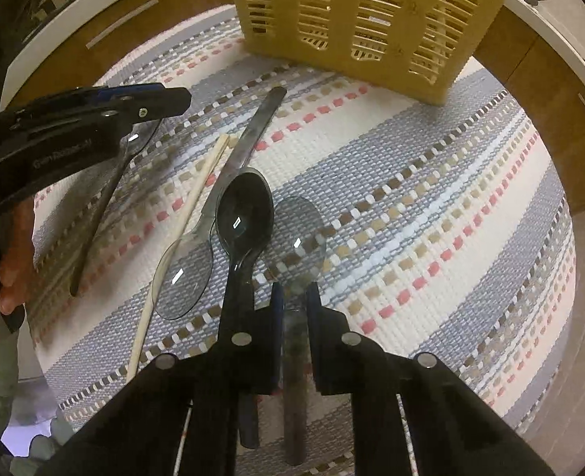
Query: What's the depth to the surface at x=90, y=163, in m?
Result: 0.066
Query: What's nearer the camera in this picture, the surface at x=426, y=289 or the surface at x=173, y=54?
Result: surface at x=426, y=289
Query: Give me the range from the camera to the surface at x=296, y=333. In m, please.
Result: 0.127
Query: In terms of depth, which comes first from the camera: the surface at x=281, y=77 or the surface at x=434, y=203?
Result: surface at x=434, y=203
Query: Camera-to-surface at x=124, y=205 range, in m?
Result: 0.148
